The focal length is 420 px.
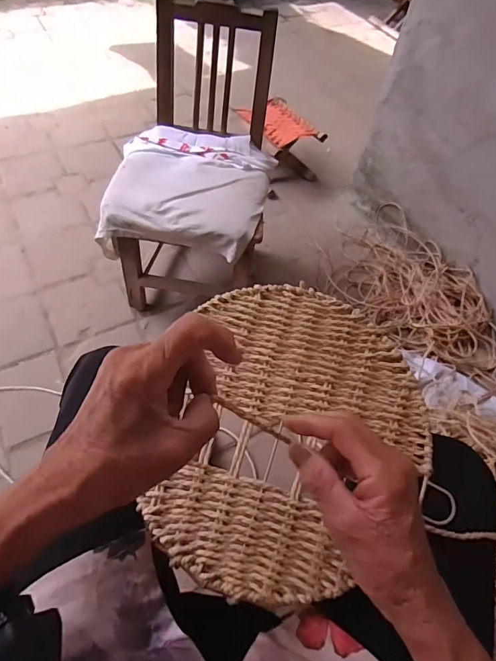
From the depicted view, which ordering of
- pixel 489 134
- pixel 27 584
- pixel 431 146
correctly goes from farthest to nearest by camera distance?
1. pixel 431 146
2. pixel 489 134
3. pixel 27 584

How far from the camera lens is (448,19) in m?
0.960

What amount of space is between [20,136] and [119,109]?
1.493 ft

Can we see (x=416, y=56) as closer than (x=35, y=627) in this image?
No

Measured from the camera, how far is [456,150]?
1.044 meters

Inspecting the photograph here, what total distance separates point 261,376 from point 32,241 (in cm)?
111.0

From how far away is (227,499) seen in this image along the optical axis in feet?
1.263

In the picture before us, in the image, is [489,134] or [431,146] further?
[431,146]

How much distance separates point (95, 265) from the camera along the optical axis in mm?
1246

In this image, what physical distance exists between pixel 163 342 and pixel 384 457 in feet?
0.520

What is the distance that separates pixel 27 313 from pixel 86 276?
0.599ft

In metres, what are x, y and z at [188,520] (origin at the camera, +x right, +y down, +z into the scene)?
(-0.052, 0.165, 0.377)

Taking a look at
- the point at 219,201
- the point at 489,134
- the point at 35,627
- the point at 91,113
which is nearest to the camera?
the point at 35,627

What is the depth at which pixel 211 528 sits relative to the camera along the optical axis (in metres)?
0.377

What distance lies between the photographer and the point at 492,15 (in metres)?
0.885

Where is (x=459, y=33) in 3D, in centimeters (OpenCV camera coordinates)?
(48.4, -68.0, 95.5)

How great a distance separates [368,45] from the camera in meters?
2.402

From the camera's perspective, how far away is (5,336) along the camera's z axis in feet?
3.446

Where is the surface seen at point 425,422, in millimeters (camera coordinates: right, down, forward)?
(171, 88, 419)

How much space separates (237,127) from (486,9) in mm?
820

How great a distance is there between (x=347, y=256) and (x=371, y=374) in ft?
3.218

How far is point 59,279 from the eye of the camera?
1.169 m
